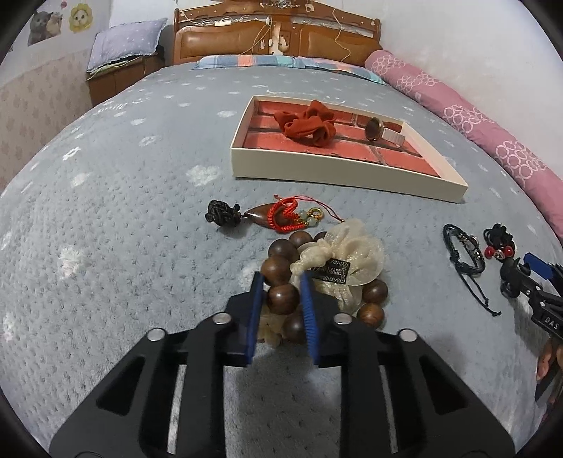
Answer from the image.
**Camera-to-point at <104, 193> range?**
0.191m

**Based on this photo, what's the distance between the point at <238, 160> and the point at <104, 193>?**
0.168m

**So how far away from us is the point at <385, 270> in this picture?**
0.163m

**Tell me how far into the scene the point at <192, 209> sits, measured from the camera.**
0.190m

